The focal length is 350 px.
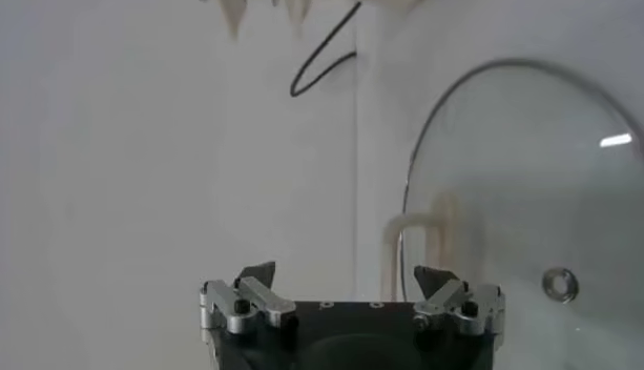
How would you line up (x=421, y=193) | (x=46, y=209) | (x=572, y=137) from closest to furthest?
1. (x=572, y=137)
2. (x=421, y=193)
3. (x=46, y=209)

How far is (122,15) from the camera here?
585mm

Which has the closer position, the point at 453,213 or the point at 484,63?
the point at 484,63

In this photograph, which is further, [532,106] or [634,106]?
[532,106]

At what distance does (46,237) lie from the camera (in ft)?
1.883

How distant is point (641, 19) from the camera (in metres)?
0.143

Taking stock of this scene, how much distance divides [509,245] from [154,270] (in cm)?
56.3

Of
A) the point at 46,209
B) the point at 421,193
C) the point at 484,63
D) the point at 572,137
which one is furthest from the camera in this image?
the point at 46,209

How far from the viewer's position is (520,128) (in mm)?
207

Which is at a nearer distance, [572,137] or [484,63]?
[572,137]

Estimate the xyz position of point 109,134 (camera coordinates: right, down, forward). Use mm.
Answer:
(-357, -86, 583)

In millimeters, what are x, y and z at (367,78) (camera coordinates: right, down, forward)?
(74, -174, 563)

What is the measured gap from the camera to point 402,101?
39.8 centimetres

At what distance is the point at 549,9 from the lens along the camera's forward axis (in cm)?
18.2

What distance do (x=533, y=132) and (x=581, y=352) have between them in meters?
0.117

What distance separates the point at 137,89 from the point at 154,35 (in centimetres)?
9.9

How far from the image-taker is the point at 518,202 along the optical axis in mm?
208

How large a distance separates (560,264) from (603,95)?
0.086 metres

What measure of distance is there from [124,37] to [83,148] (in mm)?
200

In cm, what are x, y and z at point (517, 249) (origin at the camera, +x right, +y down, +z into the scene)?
(12.0, 4.0, 20.9)

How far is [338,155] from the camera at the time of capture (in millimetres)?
637

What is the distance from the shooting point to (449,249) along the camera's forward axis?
293mm

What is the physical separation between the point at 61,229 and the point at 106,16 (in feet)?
1.194
